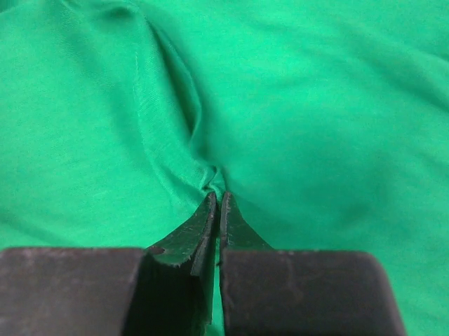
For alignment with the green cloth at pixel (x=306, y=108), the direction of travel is right.
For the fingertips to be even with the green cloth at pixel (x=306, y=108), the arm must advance 3 cm.
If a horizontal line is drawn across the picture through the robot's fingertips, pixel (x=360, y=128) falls above it.
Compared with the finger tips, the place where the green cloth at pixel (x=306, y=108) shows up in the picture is higher.
